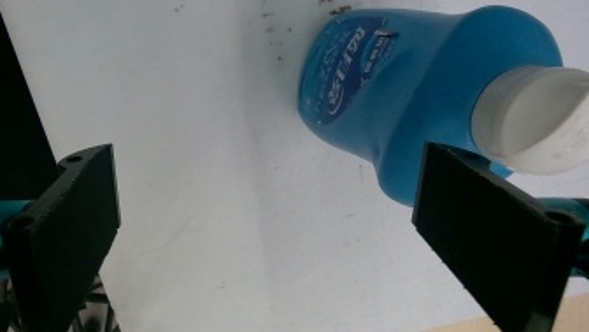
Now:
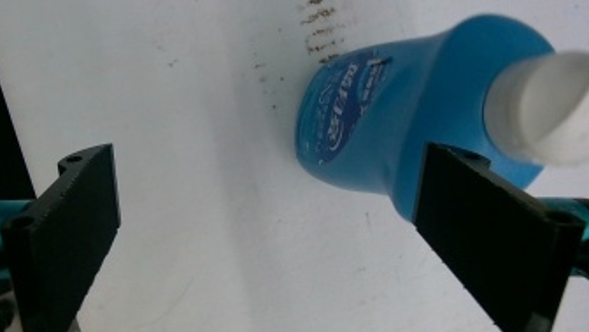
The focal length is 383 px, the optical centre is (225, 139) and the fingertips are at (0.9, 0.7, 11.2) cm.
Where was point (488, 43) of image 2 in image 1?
[493, 40]
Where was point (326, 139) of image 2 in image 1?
[327, 101]
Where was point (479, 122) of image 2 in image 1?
[467, 123]
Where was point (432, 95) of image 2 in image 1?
[427, 86]
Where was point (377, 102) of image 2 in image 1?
[377, 79]
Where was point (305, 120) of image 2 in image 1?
[309, 76]
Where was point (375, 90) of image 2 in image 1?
[378, 65]
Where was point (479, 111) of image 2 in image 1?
[468, 113]
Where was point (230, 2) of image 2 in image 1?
out of view
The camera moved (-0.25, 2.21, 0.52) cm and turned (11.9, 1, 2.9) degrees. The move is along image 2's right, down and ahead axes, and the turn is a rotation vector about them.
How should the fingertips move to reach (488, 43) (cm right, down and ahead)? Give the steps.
In image 1: (493, 40)
Lens distortion: small
With the camera's turn undone = (493, 40) rotated by (-11.9, -1, -2.9) degrees = (471, 110)
Shift in y = 110 − 43 = 67 px
Pixels from centre = 110 − 139 = -29 px
Depth = (focal length × move down − pixels from centre × move ahead) / shift = (383 × 2.21 − (-29) × 0.52) / 67 = (846.43 − (-15.08)) / 67 = 861.51 / 67 = 12.9 cm
Right of the camera ≈ 9.0 cm
Down from the camera ≈ -3.3 cm
From the fingertips = (right, down, depth) − fingertips = (9.0, -3.3, 12.9) − (0.9, 0.7, 11.2) = (8.1, -4.0, 1.7) cm
Is that point where the fingertips would close? no
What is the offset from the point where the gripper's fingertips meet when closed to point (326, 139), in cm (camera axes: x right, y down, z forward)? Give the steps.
In image 1: (327, 101)
Lens distortion: small
With the camera's turn undone = (327, 101) rotated by (-11.9, -1, -2.9) degrees = (320, 176)
Shift in y = 176 − 139 = 37 px
Pixels from centre = 176 − 139 = 37 px
Depth = (focal length × move down − pixels from centre × move ahead) / shift = (383 × 2.21 − 37 × 0.52) / 37 = (846.43 − 19.24) / 37 = 827.19 / 37 = 22.4 cm
Right of the camera = (x − centre x) × depth / focal length = (326 − 225) × 22.4 / 383 = 5.9 cm
Down from the camera = (y − centre y) × depth / focal length = (139 − 139) × 22.4 / 383 = 0.0 cm
From the fingertips = (right, down, depth) − fingertips = (5.9, 0.0, 22.4) − (0.9, 0.7, 11.2) = (5.0, -0.7, 11.2) cm
Is that point where the fingertips would close? no
